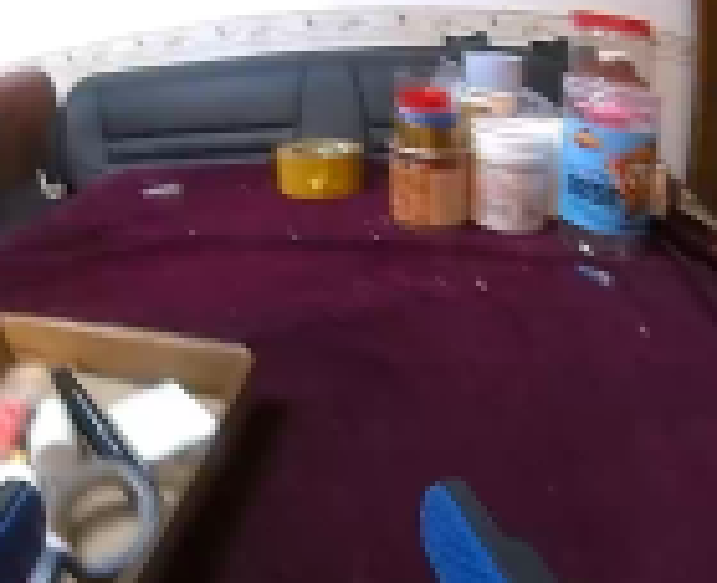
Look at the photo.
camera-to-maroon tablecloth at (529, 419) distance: 30.9 cm
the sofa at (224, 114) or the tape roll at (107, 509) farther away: the sofa
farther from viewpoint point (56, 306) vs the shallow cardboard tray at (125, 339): point (56, 306)
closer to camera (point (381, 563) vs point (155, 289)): point (381, 563)
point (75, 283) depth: 45.6 cm
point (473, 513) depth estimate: 9.8 cm
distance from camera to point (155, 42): 163.0 cm
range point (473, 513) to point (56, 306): 42.5 cm
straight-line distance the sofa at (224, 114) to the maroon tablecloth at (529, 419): 141.0 cm
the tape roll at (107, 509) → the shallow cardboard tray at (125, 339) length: 10.9 cm
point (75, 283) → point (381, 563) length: 37.7 cm
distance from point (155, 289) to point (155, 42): 152.5 cm
